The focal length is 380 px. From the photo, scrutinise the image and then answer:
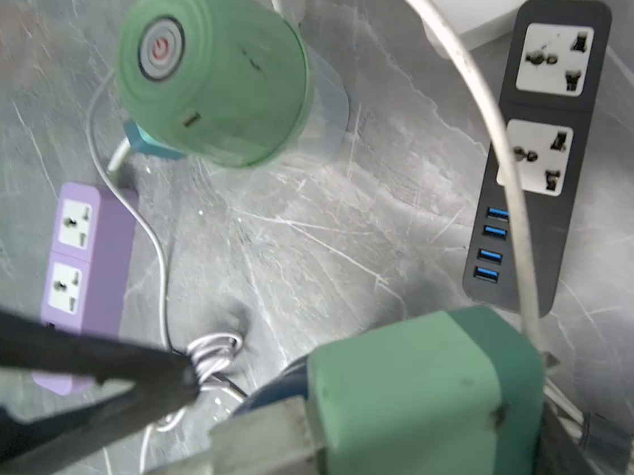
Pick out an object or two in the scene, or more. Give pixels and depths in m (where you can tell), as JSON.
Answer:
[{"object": "limp white cable", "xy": [528, 262]}, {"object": "green plug adapter", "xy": [426, 419], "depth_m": 0.068}, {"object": "purple power strip", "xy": [87, 262], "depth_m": 0.363}, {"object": "green grinder", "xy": [210, 74], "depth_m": 0.183}]

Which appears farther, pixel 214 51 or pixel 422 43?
pixel 422 43

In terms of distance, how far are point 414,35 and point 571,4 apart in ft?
0.335

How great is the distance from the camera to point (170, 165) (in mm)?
363

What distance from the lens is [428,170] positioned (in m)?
0.239

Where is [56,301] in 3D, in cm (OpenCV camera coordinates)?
(-20.7, 4.7, 38.3)

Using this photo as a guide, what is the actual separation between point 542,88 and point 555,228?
0.230 ft

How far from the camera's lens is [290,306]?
11.65 inches

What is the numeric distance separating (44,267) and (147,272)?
137 millimetres

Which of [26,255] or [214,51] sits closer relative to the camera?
[214,51]

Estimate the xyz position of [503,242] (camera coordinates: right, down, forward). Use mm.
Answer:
(100, 3, 187)

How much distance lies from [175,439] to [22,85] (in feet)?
1.241

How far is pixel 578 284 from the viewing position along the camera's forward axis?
19.1cm

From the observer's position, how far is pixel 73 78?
1.428 ft

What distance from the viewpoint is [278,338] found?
302 mm

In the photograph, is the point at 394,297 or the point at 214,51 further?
the point at 394,297

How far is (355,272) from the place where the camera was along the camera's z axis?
0.268 meters

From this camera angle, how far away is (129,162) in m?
0.390
